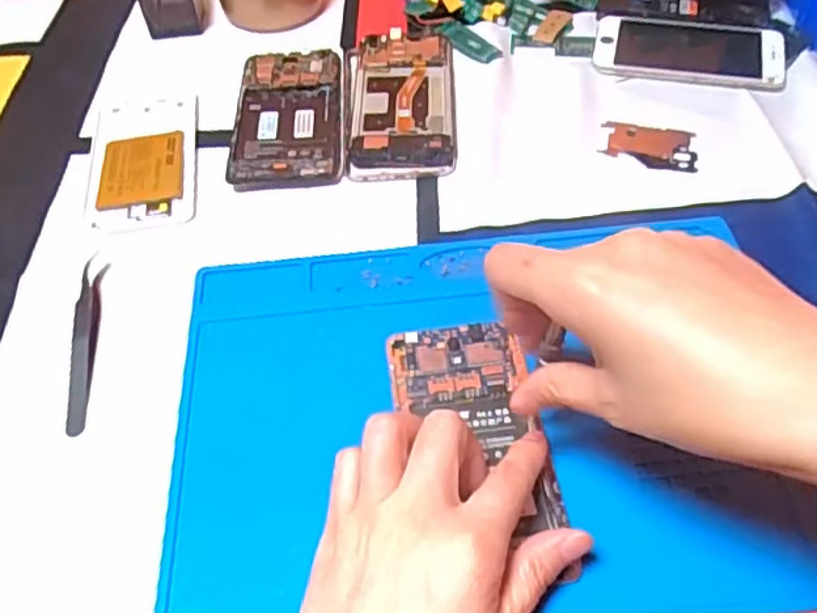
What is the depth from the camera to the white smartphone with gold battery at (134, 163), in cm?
50.5
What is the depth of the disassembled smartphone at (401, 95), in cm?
52.8
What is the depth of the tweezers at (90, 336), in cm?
40.8
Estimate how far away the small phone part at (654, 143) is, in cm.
49.6
